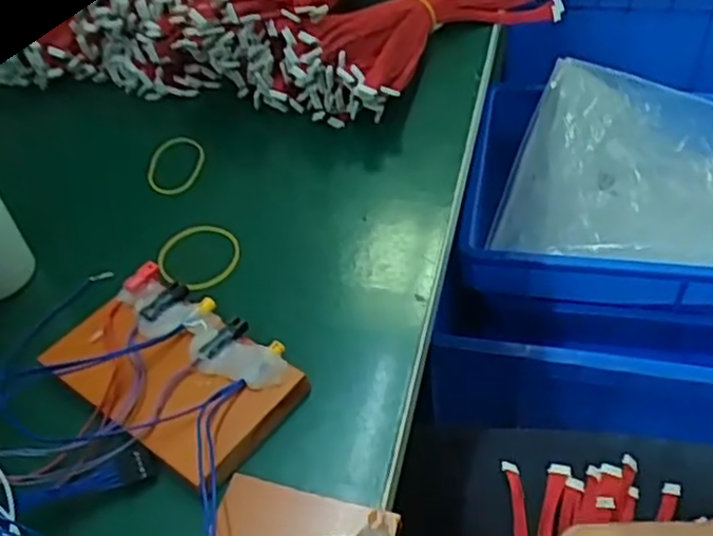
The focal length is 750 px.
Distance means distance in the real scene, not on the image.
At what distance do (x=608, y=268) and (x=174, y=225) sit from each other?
0.429 m

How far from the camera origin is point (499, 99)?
913 mm

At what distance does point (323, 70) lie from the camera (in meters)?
0.479

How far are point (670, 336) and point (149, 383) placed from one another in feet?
1.911

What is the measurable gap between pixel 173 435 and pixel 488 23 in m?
0.406

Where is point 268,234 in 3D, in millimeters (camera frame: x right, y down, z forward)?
(-52, -20, 443)

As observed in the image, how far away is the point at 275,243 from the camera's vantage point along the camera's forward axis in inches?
17.29

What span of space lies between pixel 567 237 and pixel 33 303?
0.532 m

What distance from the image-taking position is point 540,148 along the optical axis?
82.0 cm

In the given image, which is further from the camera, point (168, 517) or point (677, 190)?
point (677, 190)

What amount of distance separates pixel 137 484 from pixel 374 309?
0.141 m

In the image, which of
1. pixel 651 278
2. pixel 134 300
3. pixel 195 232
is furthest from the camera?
pixel 651 278

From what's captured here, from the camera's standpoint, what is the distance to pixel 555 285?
29.59 inches

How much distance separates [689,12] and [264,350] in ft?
3.516

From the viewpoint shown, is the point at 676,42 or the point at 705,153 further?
the point at 676,42

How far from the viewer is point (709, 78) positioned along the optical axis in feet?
3.903

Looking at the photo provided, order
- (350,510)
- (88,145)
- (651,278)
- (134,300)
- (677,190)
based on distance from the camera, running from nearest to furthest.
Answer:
(350,510) → (134,300) → (88,145) → (651,278) → (677,190)

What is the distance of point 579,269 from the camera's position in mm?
718

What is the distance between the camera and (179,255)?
1.448 ft

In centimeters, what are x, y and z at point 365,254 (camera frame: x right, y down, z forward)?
(0.5, -0.7, 41.9)

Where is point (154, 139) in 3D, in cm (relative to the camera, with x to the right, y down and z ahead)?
(-13.9, -8.8, 51.9)

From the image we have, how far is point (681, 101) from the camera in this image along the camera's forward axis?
0.848m

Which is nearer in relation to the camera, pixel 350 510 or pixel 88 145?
pixel 350 510
